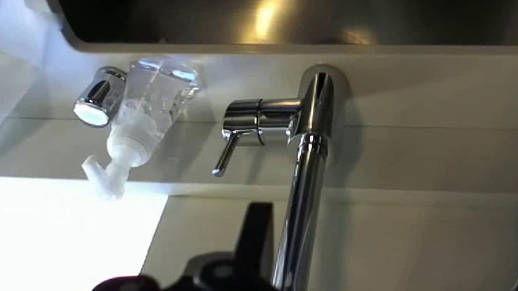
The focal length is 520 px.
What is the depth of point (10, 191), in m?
0.603
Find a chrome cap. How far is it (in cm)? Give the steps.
Pixel: (99, 97)
Edges: (85, 124), (120, 69)
Size in the image = sqrt((120 - 85)^2 + (124 - 69)^2) = 65 px
True size ≈ 7.4 cm
Depth = focal length * true size / size in the image = 520 * 7.4 / 65 = 59.2 cm
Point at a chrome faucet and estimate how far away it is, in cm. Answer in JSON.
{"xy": [320, 99], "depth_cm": 52.5}
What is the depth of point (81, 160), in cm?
60.3
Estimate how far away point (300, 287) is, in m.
0.396
